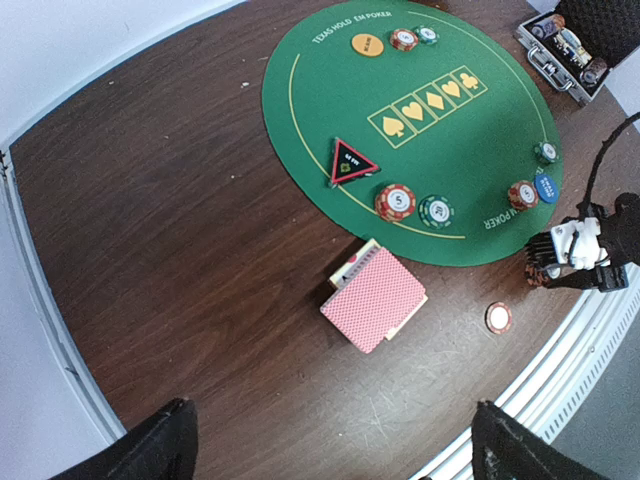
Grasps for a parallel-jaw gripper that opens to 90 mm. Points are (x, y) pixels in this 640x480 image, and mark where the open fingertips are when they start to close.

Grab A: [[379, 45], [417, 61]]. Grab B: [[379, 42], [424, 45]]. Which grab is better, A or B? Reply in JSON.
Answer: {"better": "B", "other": "misses"}

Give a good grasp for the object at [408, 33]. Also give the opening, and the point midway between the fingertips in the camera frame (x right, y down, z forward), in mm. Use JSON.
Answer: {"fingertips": [[384, 35], [421, 50]], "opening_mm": 63, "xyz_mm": [118, -328, 456]}

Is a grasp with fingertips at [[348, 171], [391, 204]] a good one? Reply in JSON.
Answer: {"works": false, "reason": "finger_hits_object"}

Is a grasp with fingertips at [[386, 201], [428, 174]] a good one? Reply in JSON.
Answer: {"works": false, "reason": "finger_hits_object"}

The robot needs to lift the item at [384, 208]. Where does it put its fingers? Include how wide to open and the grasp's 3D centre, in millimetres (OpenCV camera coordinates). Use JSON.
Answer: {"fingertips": [[372, 187], [413, 223]], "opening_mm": 64, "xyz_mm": [76, -52, 388]}

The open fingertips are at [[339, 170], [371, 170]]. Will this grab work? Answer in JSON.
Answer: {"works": false, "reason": "too_narrow"}

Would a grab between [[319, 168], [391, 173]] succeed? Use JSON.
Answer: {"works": true}

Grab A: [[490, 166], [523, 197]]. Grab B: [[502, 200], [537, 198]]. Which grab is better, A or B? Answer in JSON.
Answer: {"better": "B", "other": "finger_hits_object"}

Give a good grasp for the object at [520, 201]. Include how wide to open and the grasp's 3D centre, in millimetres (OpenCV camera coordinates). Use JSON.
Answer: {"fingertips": [[508, 178], [530, 217]], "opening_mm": 63, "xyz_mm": [268, -74, 416]}

